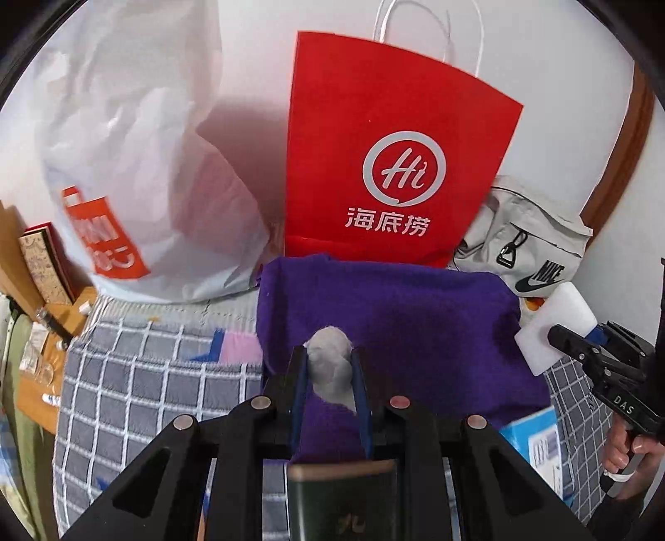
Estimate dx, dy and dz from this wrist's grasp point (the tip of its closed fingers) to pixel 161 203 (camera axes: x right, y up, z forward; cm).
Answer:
(-11.2, 9.2, 0.7)

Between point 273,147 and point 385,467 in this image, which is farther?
point 273,147

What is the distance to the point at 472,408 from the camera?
23.7 cm

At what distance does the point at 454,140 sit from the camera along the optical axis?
19.2cm

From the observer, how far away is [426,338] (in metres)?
0.288

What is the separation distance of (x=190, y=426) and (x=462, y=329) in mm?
327

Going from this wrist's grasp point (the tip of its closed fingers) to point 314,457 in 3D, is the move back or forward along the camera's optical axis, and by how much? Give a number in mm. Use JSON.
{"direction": "forward", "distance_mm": 35}

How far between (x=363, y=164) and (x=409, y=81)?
0.302ft

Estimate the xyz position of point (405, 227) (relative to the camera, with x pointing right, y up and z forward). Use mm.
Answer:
(87, 70, 278)

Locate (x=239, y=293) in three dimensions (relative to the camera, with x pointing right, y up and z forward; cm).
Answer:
(-10.6, -0.5, 29.2)

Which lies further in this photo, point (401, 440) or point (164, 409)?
point (164, 409)

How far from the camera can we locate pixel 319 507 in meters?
0.124

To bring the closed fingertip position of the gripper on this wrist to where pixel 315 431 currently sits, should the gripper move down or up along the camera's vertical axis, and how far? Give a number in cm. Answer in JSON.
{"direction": "down", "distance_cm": 9.0}

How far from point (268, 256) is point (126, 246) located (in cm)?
17.5

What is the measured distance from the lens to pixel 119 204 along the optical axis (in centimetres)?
12.4

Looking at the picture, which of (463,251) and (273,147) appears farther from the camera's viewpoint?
(463,251)

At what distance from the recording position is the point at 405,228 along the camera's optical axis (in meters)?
0.279

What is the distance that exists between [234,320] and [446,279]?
0.272m

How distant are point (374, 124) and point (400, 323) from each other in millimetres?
219

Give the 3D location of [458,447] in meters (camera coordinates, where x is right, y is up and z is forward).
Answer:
(0.041, -0.049, 0.061)

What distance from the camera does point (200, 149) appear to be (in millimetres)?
154

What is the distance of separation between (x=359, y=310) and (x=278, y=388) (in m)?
0.217

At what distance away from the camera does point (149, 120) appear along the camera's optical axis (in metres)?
0.101

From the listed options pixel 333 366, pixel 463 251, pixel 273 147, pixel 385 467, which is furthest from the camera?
pixel 463 251

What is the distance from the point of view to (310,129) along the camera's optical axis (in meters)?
0.189

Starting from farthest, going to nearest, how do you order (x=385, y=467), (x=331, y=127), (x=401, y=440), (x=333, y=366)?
(x=331, y=127) → (x=385, y=467) → (x=333, y=366) → (x=401, y=440)

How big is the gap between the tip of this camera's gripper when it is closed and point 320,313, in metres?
0.154
